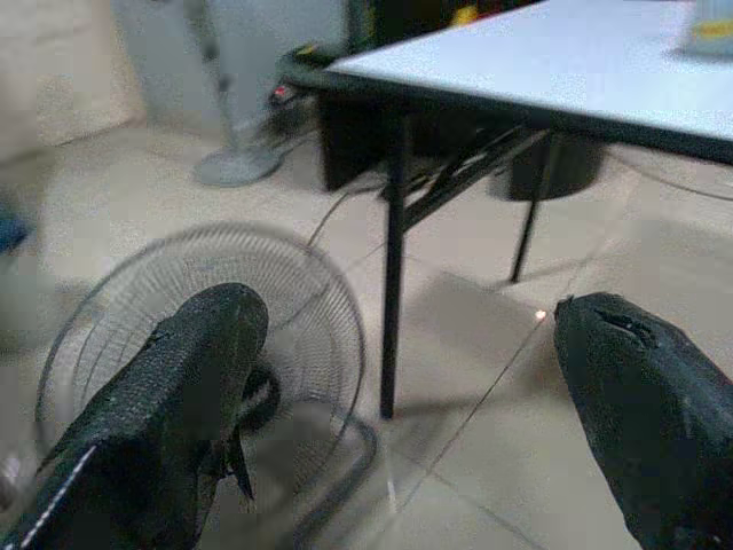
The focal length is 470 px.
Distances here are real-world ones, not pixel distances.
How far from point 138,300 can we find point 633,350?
60.7cm

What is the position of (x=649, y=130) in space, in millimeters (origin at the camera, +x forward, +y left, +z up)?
(361, -215, 112)

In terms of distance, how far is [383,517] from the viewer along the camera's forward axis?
822mm

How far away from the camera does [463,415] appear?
37.74 inches

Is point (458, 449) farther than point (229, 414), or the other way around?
point (458, 449)

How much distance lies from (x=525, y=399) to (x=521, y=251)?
1.333ft

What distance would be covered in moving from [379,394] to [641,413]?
37.62 inches

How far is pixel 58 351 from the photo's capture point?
0.52 metres

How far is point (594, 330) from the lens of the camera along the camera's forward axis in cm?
8.4

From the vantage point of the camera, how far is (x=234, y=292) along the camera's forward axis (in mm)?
85

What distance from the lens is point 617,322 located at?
0.08m

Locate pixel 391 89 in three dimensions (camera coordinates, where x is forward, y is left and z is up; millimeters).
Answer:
(506, -21, 201)

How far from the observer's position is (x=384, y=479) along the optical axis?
0.87 metres

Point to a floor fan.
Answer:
[300,332]

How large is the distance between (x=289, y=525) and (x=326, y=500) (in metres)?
0.07

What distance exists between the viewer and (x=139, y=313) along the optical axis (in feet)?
1.92

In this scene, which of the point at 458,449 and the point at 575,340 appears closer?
the point at 575,340

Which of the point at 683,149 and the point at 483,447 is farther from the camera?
the point at 483,447
